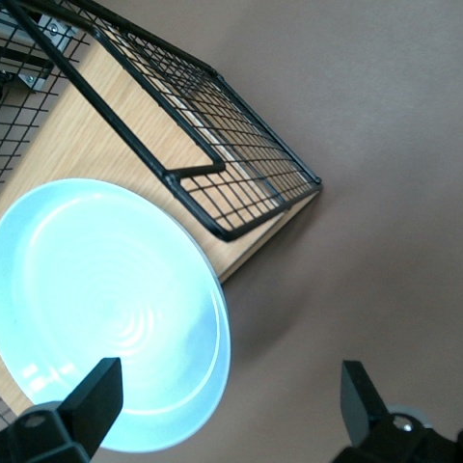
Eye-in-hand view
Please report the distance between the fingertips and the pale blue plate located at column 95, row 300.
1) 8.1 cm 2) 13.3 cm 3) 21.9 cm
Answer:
2
